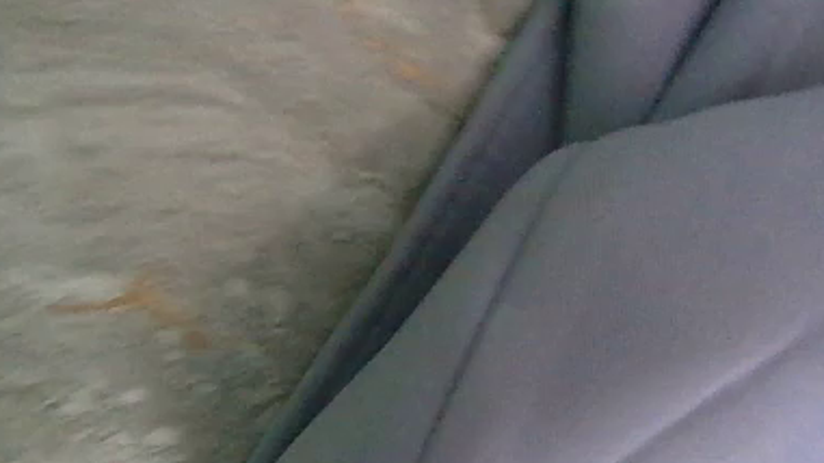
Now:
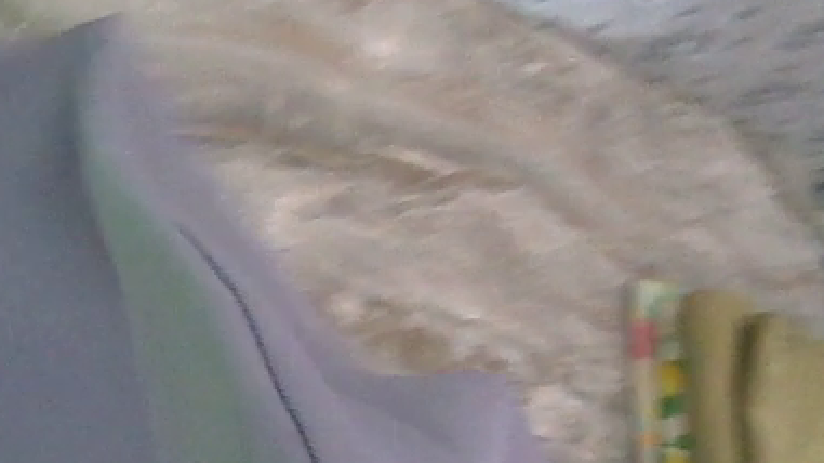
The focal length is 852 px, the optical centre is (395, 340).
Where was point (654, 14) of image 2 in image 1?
out of view
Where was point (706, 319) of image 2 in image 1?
out of view
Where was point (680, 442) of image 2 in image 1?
out of view
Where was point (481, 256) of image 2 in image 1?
out of view
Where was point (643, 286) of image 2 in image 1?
out of view
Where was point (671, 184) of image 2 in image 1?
out of view
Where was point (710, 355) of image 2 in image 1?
out of view
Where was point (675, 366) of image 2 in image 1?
out of view
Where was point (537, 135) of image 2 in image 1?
out of view
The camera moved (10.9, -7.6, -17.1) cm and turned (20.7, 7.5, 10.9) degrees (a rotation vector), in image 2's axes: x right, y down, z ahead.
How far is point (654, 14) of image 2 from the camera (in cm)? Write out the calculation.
Match in image 1: out of view, so can't triangulate
Depth ≈ 50.7 cm
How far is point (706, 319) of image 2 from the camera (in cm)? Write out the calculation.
Match in image 1: out of view, so can't triangulate
Depth ≈ 49.1 cm
